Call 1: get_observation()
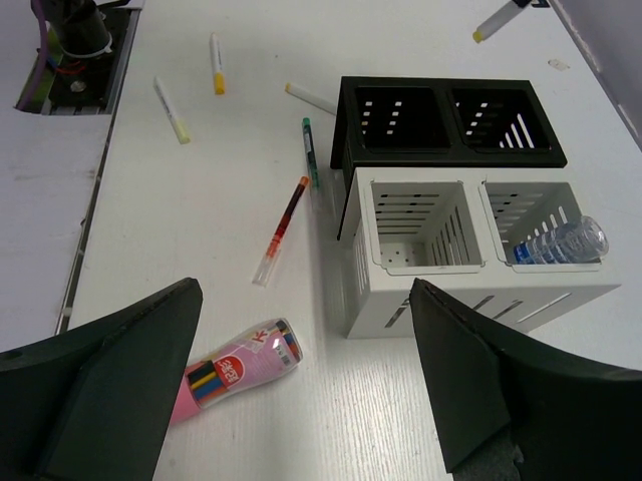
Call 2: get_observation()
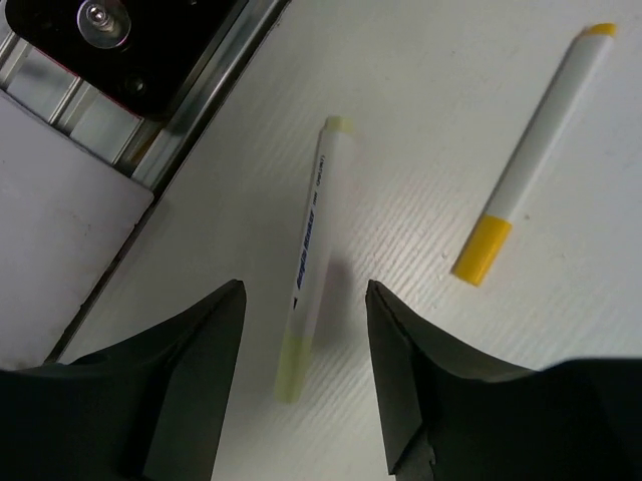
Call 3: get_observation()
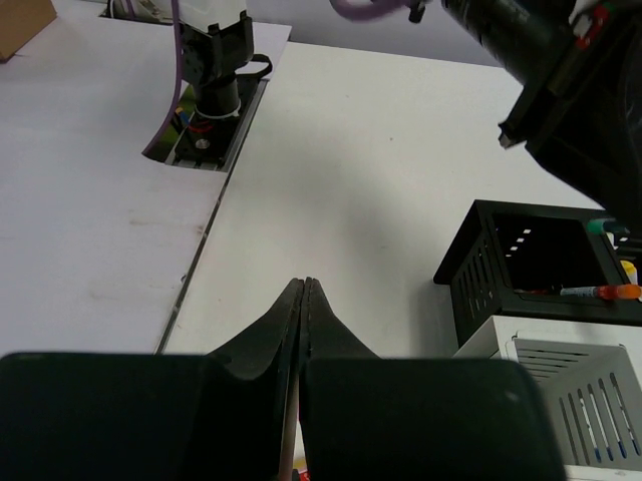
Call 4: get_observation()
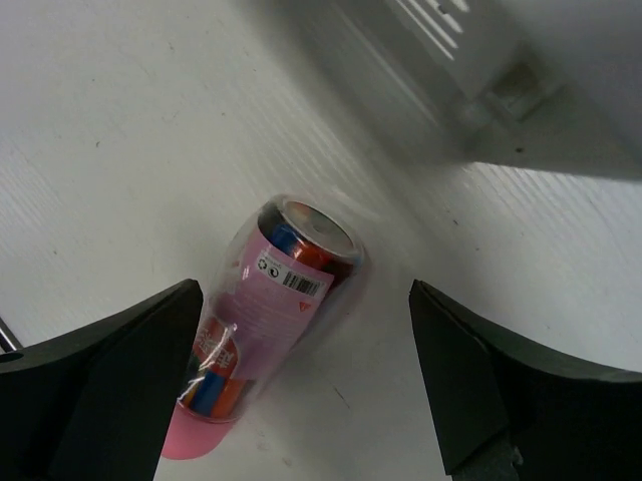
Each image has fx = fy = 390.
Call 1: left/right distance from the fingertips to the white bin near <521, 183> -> right: 17.1 cm
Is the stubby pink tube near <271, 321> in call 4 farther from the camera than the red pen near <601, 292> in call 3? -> no
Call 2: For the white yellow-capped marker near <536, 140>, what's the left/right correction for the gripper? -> right: 10.2 cm
